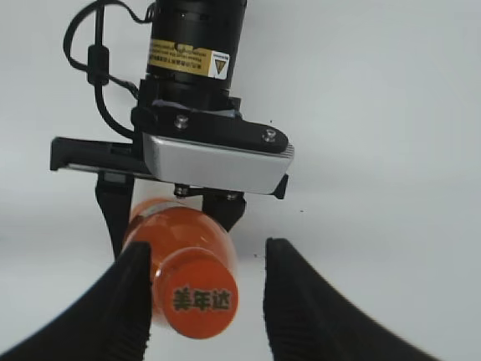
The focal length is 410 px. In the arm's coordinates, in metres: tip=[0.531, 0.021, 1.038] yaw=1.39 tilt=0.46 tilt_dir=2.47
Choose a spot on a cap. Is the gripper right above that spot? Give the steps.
Cap: pixel (194, 302)
Going straight down, the gripper lands at: (171, 235)
Gap right in the picture ≈ 0.003 m
Gap up in the picture ≈ -0.020 m
Picture right, in the arm's axes = (cos(yaw), sin(yaw)) = (cos(1.39), sin(1.39)) = (0.180, 0.984)
Picture up, in the arm's axes = (-sin(yaw), cos(yaw)) = (-0.984, 0.180)
Move = gap right * picture right + gap up * picture up = 0.003 * (0.180, 0.984) + (-0.020) * (-0.984, 0.180) = (0.020, -0.001) m
Goal = tip + move = (0.531, 0.021) + (0.020, -0.001) = (0.551, 0.020) m
Distance to move = sqrt(0.020^2 + (-0.001)^2) = 0.02002 m
Lined up (within 0.02 m)? 0.02002 >= 0.02, so no
